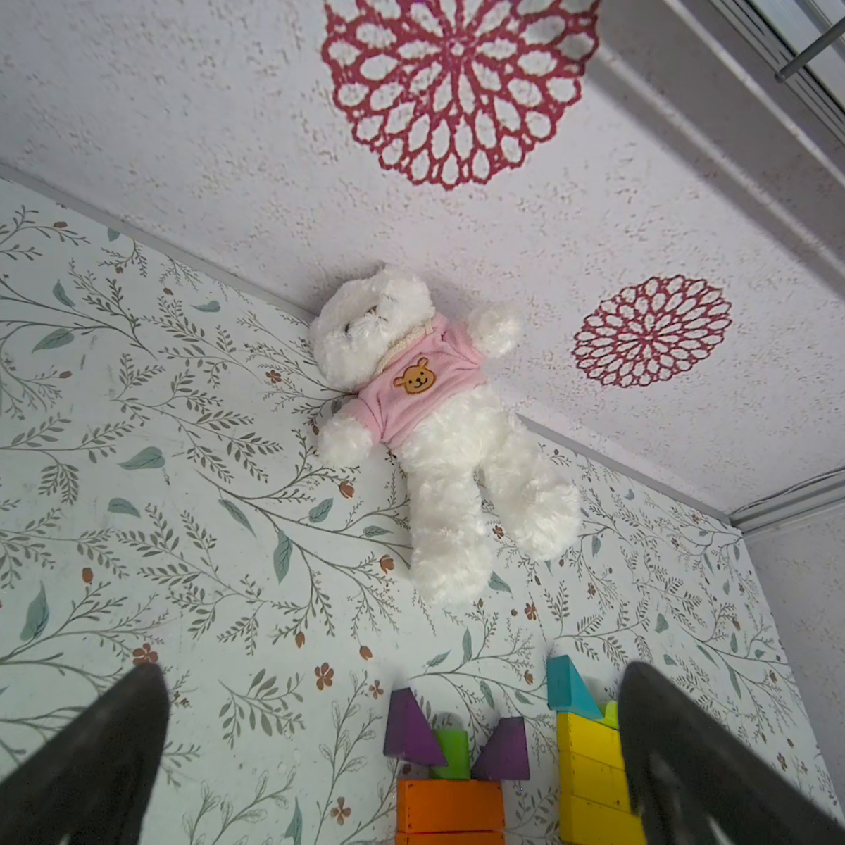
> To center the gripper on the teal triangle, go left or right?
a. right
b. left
a
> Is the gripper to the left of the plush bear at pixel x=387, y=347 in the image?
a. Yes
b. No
b
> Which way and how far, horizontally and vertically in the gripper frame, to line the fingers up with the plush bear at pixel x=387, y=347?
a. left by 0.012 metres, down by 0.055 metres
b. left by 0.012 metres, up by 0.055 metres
a
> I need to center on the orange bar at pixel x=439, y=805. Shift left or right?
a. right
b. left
a
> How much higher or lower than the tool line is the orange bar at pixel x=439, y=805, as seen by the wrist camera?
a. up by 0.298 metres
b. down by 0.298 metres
b
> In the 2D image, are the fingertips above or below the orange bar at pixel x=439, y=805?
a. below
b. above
b
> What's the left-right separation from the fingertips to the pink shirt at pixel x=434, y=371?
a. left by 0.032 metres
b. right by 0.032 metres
b
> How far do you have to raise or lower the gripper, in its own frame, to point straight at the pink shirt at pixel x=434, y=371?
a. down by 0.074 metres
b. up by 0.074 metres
a
